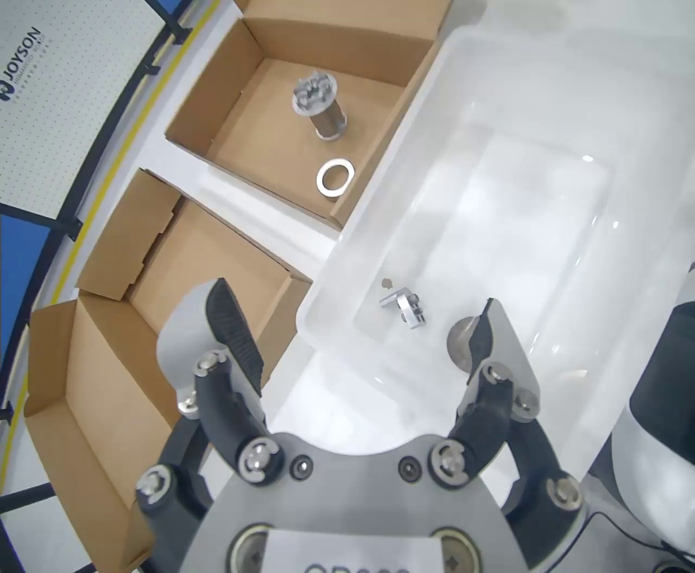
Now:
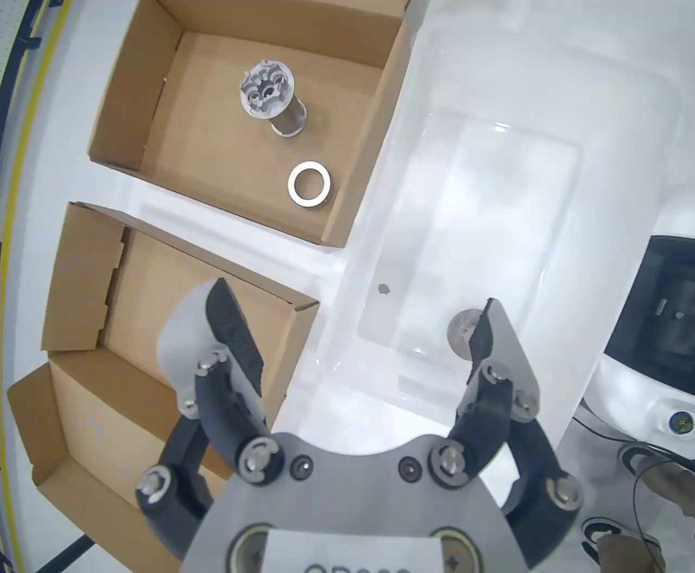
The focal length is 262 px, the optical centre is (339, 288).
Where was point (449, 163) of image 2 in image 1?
[471, 171]
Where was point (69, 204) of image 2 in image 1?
[139, 169]
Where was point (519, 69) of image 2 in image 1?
[550, 94]
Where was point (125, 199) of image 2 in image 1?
[185, 180]
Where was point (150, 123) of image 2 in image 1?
[221, 123]
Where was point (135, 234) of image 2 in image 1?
[186, 205]
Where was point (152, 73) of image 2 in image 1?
[232, 85]
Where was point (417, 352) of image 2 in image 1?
[412, 357]
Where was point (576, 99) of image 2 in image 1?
[608, 123]
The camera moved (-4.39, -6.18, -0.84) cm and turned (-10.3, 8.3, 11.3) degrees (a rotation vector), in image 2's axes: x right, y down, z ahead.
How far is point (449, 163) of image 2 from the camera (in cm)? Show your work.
In image 1: (471, 171)
Lens distortion: small
Corrected for the turn = (471, 171) rotated by (10.3, -8.3, -11.3) degrees = (407, 96)
Shift in y = 96 - 163 = -67 px
Pixels from centre = 96 - 288 = -192 px
Depth = (focal length * move down - pixels from centre * move ahead) / shift = (262 * (-6.18) - (-192) * (-0.84)) / (-67) = (-1619.16 - 161.28) / (-67) = -1780.44 / (-67) = 26.6 cm
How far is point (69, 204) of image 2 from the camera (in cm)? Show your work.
In image 1: (139, 169)
Lens distortion: too large to triangulate
Depth by eye: about 27.9 cm
